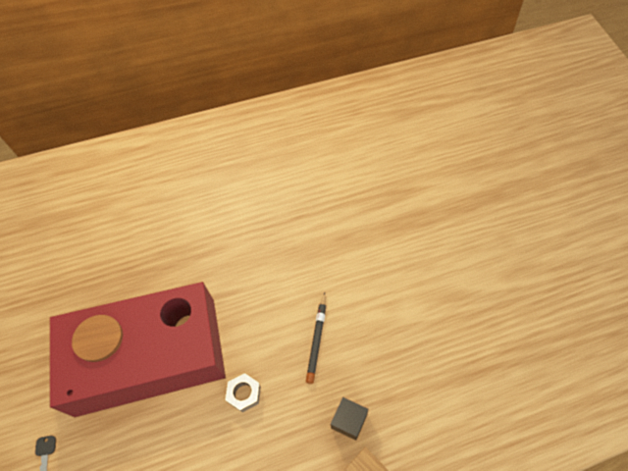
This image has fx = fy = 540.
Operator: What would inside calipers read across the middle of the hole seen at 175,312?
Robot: 32 mm
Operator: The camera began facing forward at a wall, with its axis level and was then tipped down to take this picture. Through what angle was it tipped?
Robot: 61°
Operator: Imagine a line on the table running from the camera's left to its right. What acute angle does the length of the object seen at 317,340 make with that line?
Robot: 81°
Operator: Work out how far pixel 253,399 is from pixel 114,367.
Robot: 141 mm
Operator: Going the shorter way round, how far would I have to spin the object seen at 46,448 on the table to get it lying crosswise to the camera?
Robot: 83°
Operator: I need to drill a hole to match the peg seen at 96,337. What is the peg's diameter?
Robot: 47 mm
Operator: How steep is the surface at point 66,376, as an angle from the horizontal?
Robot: 0°
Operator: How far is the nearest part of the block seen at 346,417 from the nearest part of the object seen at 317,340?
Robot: 37 mm
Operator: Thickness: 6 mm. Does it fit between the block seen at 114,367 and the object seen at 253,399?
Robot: Yes
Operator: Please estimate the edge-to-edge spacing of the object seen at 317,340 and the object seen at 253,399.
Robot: 48 mm
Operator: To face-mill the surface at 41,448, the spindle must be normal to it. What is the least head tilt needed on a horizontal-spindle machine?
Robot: 90°
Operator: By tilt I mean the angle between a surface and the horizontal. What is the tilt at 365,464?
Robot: 0°
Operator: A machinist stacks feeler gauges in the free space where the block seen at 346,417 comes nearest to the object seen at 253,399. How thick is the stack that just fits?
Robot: 81 mm
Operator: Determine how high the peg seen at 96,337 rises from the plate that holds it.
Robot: 7 mm
